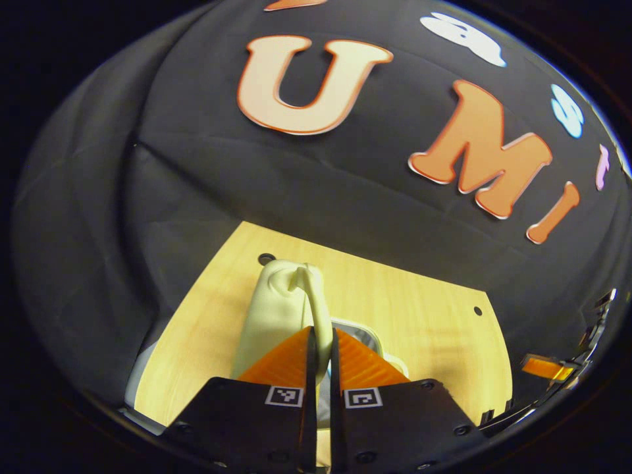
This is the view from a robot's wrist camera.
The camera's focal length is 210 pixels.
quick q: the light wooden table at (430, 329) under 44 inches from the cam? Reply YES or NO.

YES

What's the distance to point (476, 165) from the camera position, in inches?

15.2 inches from the camera.

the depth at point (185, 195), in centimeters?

The depth is 64.8 centimeters.

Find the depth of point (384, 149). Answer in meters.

0.436 meters or so.

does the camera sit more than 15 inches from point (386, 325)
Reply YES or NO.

YES

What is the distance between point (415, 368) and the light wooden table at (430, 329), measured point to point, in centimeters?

It comes to 18.9 centimeters.

